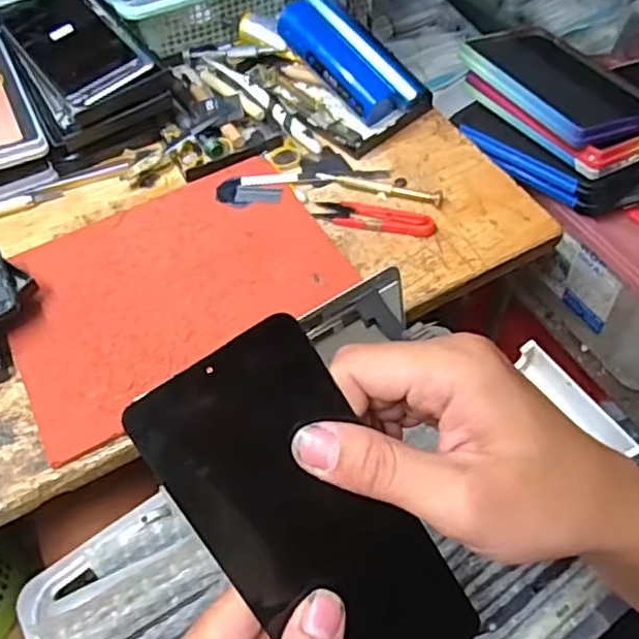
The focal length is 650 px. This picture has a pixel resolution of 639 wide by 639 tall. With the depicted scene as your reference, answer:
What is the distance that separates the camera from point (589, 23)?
75.3 cm

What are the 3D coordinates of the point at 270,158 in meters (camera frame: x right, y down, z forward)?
(-0.043, -0.144, 0.591)

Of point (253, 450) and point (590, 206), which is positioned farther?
point (590, 206)

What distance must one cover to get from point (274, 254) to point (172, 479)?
0.305 meters

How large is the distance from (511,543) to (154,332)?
13.00 inches

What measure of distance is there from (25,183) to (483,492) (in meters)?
0.512

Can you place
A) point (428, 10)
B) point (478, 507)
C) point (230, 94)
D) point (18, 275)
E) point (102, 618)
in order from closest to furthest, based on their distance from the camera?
point (478, 507)
point (102, 618)
point (18, 275)
point (230, 94)
point (428, 10)

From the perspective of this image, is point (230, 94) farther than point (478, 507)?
Yes

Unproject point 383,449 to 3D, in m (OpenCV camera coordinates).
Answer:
(0.023, 0.047, 0.232)

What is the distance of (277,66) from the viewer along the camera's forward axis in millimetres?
649

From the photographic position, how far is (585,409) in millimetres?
390

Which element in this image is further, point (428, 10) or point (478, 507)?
point (428, 10)

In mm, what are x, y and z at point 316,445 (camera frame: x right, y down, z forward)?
(-1, 47, 240)

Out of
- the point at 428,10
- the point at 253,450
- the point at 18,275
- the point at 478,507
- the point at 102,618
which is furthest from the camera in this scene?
the point at 428,10

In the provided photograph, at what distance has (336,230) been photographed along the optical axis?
536 millimetres

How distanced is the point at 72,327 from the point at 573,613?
38.2 centimetres

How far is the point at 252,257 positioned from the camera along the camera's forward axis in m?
0.521

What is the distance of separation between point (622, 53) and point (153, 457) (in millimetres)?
688

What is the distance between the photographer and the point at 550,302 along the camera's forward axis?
0.683m

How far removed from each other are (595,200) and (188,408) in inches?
17.45

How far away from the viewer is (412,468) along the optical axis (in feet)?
0.745

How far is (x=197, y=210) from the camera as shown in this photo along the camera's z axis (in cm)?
55.4

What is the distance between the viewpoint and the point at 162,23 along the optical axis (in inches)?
25.37
